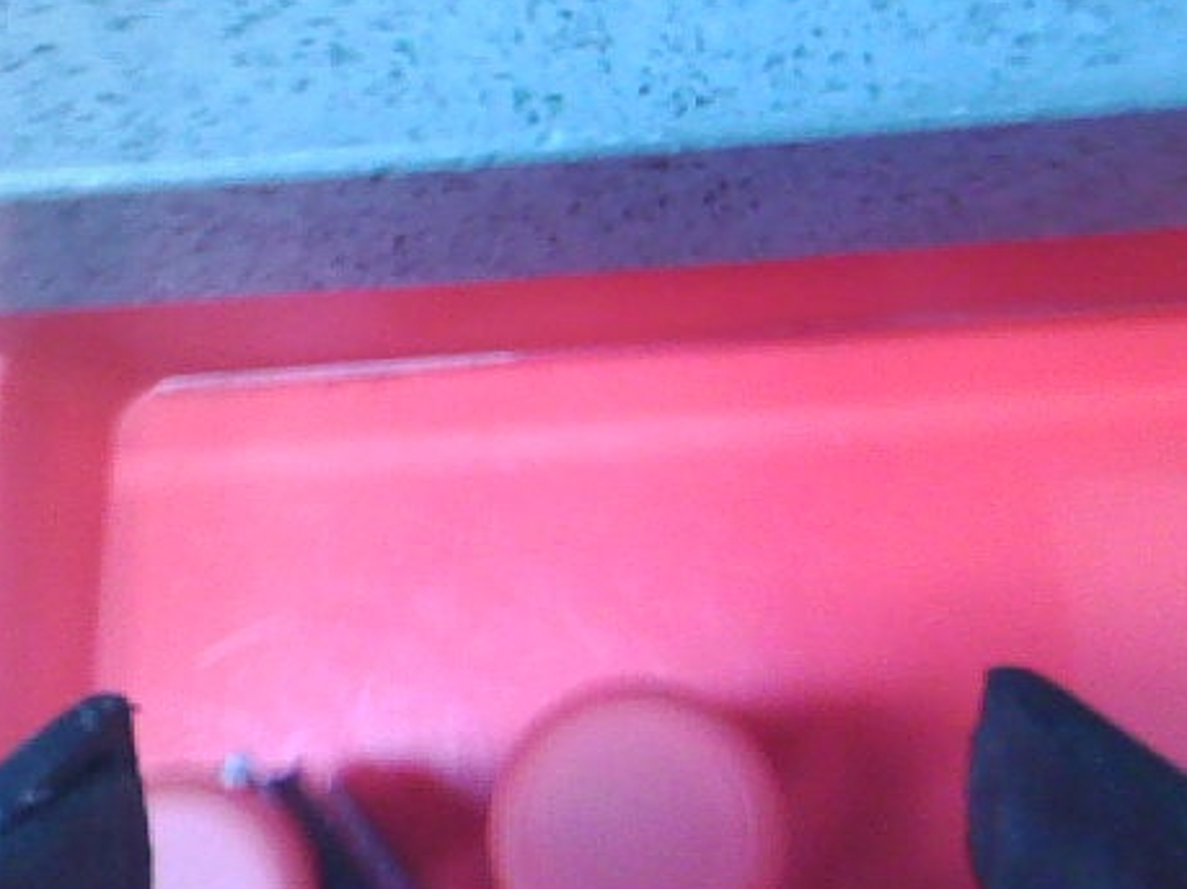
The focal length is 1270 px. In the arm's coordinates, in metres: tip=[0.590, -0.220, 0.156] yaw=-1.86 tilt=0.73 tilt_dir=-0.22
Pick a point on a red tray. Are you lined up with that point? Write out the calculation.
Red tray: pixel (345, 528)
Spot straight below the gripper: (605, 824)
Gap right in the picture ≈ -0.053 m
Gap up in the picture ≈ 0.063 m
Picture right, in the arm's axes = (cos(yaw), sin(yaw)) = (cos(-1.86), sin(-1.86)) = (-0.285, -0.958)
Picture up, in the arm's axes = (-sin(yaw), cos(yaw)) = (0.958, -0.285)
Move = gap right · picture right + gap up · picture up = -0.053 · (-0.285, -0.958) + 0.063 · (0.958, -0.285) = (0.075, 0.033) m
Target = tip + move = (0.590, -0.220) + (0.075, 0.033) = (0.665, -0.187) m
Length of the move = √(0.075² + 0.033²) = 0.082 m
Lined up (within 0.02 m)? 0.082 ≥ 0.02, so no
